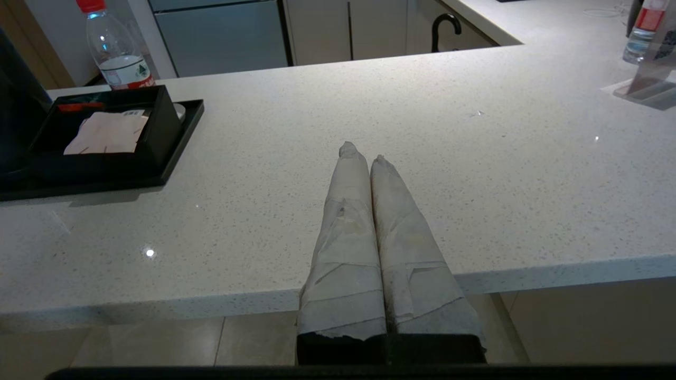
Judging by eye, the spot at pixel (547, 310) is eighty-nine centimetres from the camera.
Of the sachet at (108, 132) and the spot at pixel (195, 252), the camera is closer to the spot at pixel (195, 252).
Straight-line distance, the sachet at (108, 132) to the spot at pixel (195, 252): twenty-two centimetres.
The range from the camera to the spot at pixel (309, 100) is sixty-four centimetres.
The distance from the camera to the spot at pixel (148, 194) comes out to forty-seven centimetres.
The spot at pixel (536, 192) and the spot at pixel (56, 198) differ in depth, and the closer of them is the spot at pixel (536, 192).
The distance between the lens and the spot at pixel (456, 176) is forty-five centimetres.
